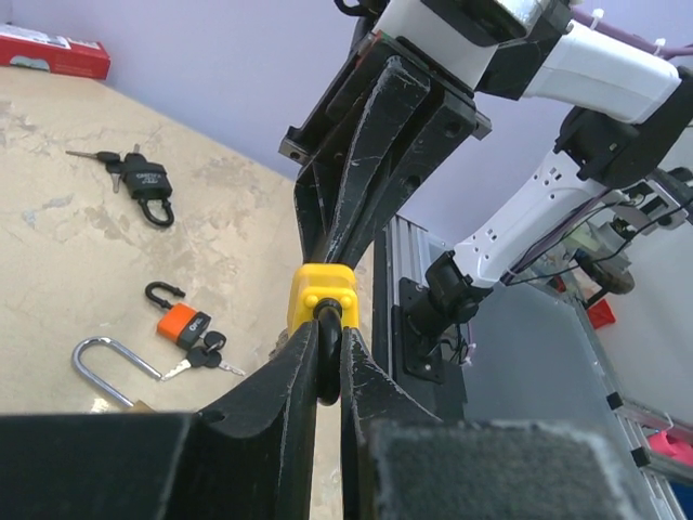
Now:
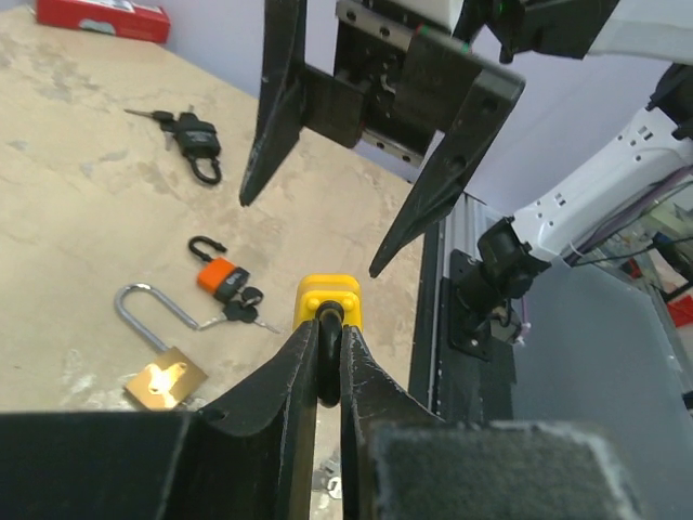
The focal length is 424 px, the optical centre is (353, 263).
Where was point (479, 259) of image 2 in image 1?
[426, 286]
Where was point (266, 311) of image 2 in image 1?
[230, 354]
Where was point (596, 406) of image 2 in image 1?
[537, 416]
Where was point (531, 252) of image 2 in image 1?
[473, 284]
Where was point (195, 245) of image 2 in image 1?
[153, 291]
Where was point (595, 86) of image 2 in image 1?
[518, 125]
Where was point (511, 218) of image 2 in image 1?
[452, 252]
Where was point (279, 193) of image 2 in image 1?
[233, 231]
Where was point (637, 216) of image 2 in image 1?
[559, 238]
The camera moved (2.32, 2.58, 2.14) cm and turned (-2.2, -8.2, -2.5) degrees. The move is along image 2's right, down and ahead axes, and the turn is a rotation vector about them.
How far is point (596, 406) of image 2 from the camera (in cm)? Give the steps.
In image 1: (537, 416)
Lens distortion: small
With the camera's turn undone = (537, 416) rotated by (2.2, 8.2, 2.5) degrees = (604, 418)
Parallax in y = 418 − 406 = 12 px
Pixels from centre = 418 − 263 = 155 px
Depth = (focal length × move down − pixels from centre × move ahead) ÷ parallax = (424 × 2.58 − 155 × 2.14) ÷ 12 = (1093.92 − 331.7) ÷ 12 = 762.22 ÷ 12 = 63.5 cm
